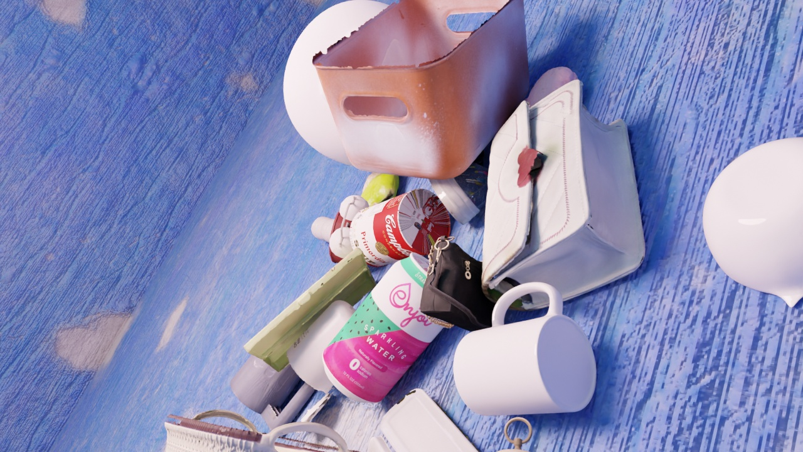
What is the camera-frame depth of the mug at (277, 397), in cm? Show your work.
Edges: (243, 364), (298, 414)
Actual size across the view: about 10.9 cm
Size in pixels = sqrt((298 - 243)^2 + (414 - 364)^2) = 74 px
Focal length: about 580 px
Depth = focal length * actual size / size in pixels = 580 * 10.9 / 74 = 85.4 cm
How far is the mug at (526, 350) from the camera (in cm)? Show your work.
Edges: (452, 361), (595, 361)
Actual size across the view: about 12.0 cm
Size in pixels = 595 - 452 = 143 px
Depth = focal length * actual size / size in pixels = 580 * 12.0 / 143 = 48.7 cm
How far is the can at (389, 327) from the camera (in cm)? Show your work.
Edges: (428, 263), (329, 380)
Actual size across the view: about 17.4 cm
Size in pixels = sqrt((428 - 329)^2 + (380 - 263)^2) = 153 px
Depth = focal length * actual size / size in pixels = 580 * 17.4 / 153 = 66.0 cm
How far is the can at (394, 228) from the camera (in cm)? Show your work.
Edges: (353, 247), (447, 210)
Actual size across the view: about 13.6 cm
Size in pixels = sqrt((447 - 353)^2 + (247 - 210)^2) = 101 px
Depth = focal length * actual size / size in pixels = 580 * 13.6 / 101 = 78.1 cm
